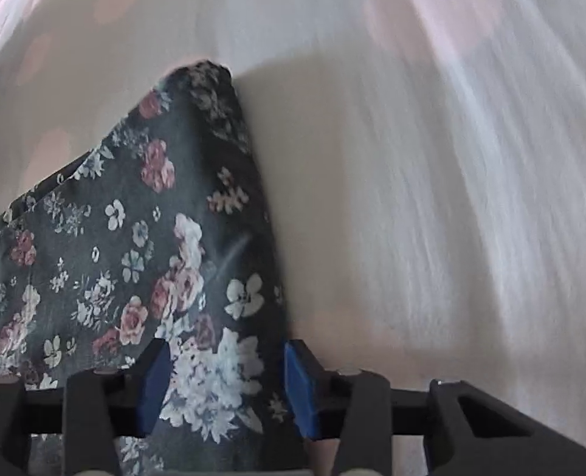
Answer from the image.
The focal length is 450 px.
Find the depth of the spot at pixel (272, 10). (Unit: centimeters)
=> Roughly 23.6cm.
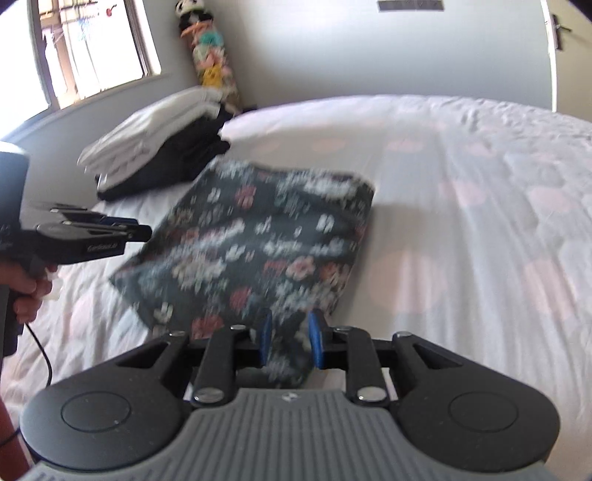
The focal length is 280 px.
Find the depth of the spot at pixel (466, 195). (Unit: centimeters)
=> Roughly 31.5cm.
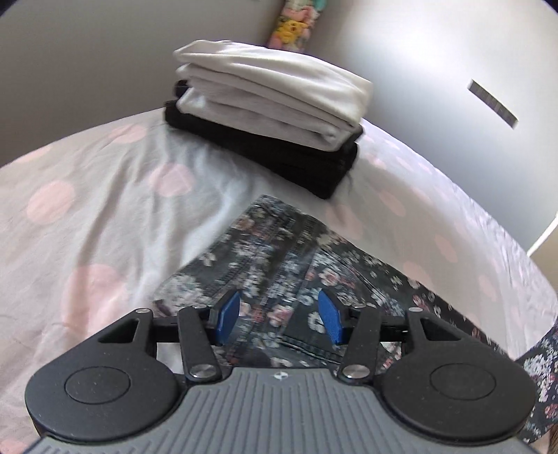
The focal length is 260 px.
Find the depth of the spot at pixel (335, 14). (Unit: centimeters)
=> Roughly 137.1cm.
